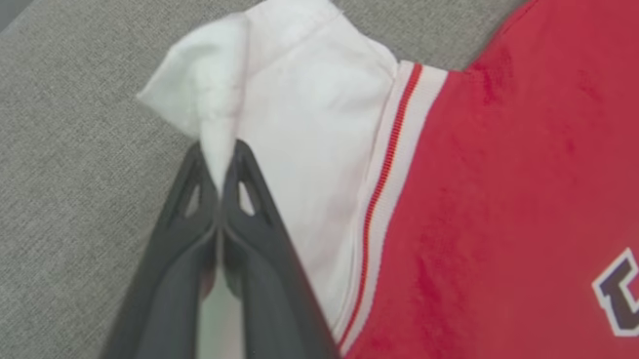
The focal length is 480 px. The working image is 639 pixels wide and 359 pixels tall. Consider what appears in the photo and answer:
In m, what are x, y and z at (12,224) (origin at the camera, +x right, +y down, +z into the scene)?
(-0.133, 0.022, 0.187)

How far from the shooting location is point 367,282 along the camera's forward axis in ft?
0.611

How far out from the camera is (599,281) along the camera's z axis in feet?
0.640

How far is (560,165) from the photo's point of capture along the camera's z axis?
20.0 centimetres

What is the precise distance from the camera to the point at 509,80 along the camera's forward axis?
0.202m

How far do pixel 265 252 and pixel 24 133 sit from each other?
0.177 metres

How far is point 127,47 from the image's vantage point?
0.671 feet

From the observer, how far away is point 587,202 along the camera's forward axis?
19.9cm

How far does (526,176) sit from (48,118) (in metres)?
0.200

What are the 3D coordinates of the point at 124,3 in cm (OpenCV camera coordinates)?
(-9.4, -8.7, 21.2)

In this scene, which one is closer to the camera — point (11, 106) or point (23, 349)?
point (23, 349)

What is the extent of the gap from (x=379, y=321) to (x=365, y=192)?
0.046m

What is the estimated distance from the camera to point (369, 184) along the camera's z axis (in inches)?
7.52

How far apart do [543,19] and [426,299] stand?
0.120 m

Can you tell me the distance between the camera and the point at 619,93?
8.11 inches

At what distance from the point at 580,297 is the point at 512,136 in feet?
0.197

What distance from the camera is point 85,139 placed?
0.638ft

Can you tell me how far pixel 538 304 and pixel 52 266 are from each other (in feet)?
0.605

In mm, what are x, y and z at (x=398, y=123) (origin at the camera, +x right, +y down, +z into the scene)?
(30, -22, 196)
